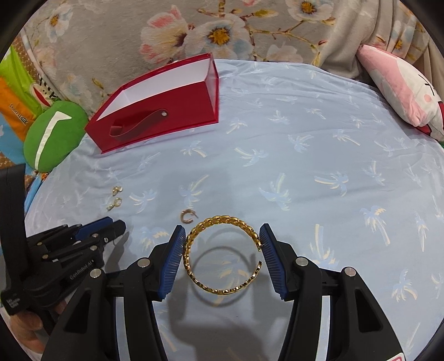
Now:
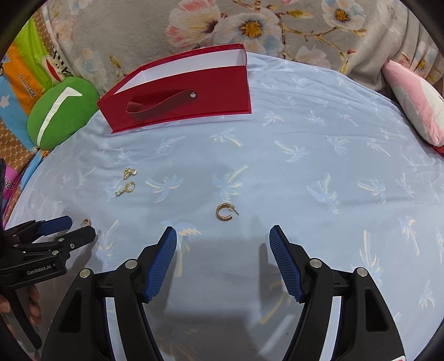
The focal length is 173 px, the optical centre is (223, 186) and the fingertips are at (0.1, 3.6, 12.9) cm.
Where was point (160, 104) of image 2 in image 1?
[137, 125]
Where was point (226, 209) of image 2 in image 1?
[188, 214]
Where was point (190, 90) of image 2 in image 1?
[161, 109]
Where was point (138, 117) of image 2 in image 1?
[120, 139]
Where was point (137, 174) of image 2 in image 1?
[123, 190]
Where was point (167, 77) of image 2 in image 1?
[140, 101]
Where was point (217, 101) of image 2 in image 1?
[186, 116]
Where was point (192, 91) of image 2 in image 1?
[163, 110]
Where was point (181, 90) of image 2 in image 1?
[153, 111]
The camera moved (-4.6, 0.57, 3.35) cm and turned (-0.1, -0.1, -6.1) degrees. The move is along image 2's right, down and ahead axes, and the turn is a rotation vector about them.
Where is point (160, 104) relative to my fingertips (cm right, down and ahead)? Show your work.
Same point in image 1: (137, 125)
Lens distortion: too large to triangulate
Depth by eye: about 25.5 cm
Right of the camera: about -10.7 cm
Down from the camera: about -14.0 cm
From the fingertips = (right, down, depth) - fingertips = (-10.7, -14.0, 25.5) - (0.1, 3.6, 12.9) = (-10.8, -17.6, 12.6) cm
Between the fingers? no
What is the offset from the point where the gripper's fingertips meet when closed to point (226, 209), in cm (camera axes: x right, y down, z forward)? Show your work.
Same point in image 1: (188, 214)
Lens distortion: small
With the camera's turn undone = (188, 214) rotated by (0.1, 0.1, 6.1) degrees = (186, 210)
Disparity in x = 186 - 226 = -40 px
Pixels from centre = 186 - 223 = -37 px
Depth = (focal length * move right - pixels from centre * move ahead) / disparity = (173 * (-4.6) - (-37) * 3.35) / (-40) = (-795.8 - (-123.95)) / (-40) = -671.85 / (-40) = 16.8 cm
Right of the camera = (x - centre x) * depth / focal length = (226 - 223) * 16.8 / 173 = 0.3 cm
Down from the camera = (y - centre y) * depth / focal length = (209 - 186) * 16.8 / 173 = 2.2 cm
From the fingertips = (right, down, depth) - fingertips = (0.3, 2.2, 16.8) - (0.1, 3.6, 12.9) = (0.2, -1.4, 3.9) cm
Between the fingers? no
